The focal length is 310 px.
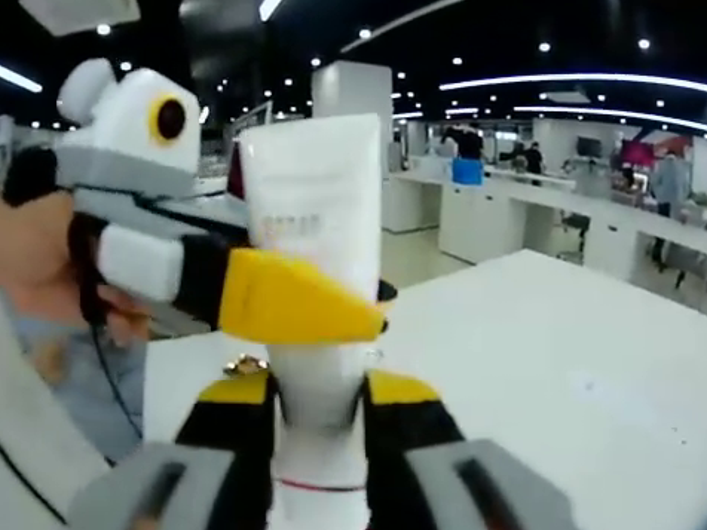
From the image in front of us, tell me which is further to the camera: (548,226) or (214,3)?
(548,226)

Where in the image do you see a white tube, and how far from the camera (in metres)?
(315, 238), 0.103 metres

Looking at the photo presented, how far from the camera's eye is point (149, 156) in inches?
5.01

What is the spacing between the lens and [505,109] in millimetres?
5080

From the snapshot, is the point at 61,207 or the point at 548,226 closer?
the point at 61,207

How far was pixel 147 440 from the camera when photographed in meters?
0.281

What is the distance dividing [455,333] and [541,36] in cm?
426.5

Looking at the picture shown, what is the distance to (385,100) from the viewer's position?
14.583 feet

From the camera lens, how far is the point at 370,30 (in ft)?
10.162

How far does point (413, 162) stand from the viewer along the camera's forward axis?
142.46 inches

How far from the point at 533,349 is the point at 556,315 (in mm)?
163

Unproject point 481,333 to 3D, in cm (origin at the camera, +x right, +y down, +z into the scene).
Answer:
(24.5, 13.3, 54.8)

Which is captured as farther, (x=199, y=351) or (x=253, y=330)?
(x=199, y=351)

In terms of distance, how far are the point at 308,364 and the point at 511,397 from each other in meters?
0.408

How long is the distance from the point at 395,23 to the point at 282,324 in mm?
3954

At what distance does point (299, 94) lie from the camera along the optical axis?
4865 millimetres

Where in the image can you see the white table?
(585, 357)

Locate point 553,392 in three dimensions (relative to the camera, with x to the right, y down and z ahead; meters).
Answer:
(0.308, 0.200, 0.375)

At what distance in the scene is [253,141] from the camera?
9.5 cm
